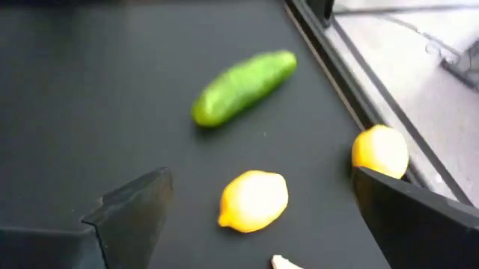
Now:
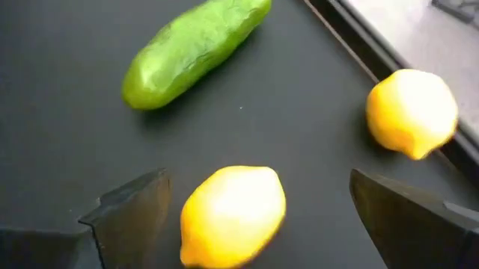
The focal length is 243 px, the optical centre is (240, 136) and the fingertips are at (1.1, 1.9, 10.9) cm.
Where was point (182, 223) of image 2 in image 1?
[222, 199]
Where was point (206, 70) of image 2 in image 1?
[246, 105]
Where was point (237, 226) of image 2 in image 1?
[257, 206]
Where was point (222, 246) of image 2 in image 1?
[247, 217]
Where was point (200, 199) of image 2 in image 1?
[234, 187]
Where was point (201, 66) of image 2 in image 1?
[243, 102]
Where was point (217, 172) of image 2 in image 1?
[246, 173]
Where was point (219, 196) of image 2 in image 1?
[248, 187]
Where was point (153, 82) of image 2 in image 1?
[212, 108]
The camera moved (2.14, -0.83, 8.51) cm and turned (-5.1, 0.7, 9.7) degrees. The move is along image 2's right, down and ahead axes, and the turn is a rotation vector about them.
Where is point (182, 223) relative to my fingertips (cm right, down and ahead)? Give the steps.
Match in image 1: (222, 199)
Lens distortion: small
With the camera's turn undone = (222, 199) rotated by (5.1, -0.7, -9.7) degrees = (228, 179)
Disparity in x = 228 − 182 = 46 px
Pixels from centre = 228 − 240 = -12 px
Depth = (focal length × move right − pixels from centre × move ahead) ÷ disparity = (243 × 2.14 − (-12) × 8.51) ÷ 46 = (520.02 − (-102.12)) ÷ 46 = 622.14 ÷ 46 = 13.5 cm
Right of the camera = (x − centre x) × depth ÷ focal length = (182 − 240) × 13.5 ÷ 243 = -3.2 cm
Down from the camera = (y − centre y) × depth ÷ focal length = (223 − 136) × 13.5 ÷ 243 = 4.8 cm
Offset = (right, down, depth) − fingertips = (-3.2, 4.8, 13.5) − (1.1, 1.9, 10.9) = (-4.3, 2.9, 2.6) cm
Between the fingers? no
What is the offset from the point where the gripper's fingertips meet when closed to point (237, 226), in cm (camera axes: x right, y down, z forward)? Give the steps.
Match in image 1: (257, 206)
Lens distortion: small
With the camera's turn undone = (257, 206) rotated by (5.1, -0.7, -9.7) degrees = (263, 180)
Disparity in y = 180 − 226 = -46 px
Pixels from centre = 180 − 136 = 44 px
Depth = (focal length × move down − pixels from centre × move ahead) ÷ disparity = (243 × (-0.83) − 44 × 8.51) ÷ (-46) = (-201.69 − 374.44) ÷ (-46) = -576.13 ÷ (-46) = 12.5 cm
Right of the camera = (x − centre x) × depth ÷ focal length = (237 − 240) × 12.5 ÷ 243 = -0.2 cm
Down from the camera = (y − centre y) × depth ÷ focal length = (226 − 136) × 12.5 ÷ 243 = 4.6 cm
Offset = (right, down, depth) − fingertips = (-0.2, 4.6, 12.5) − (1.1, 1.9, 10.9) = (-1.3, 2.7, 1.6) cm
Between the fingers? no
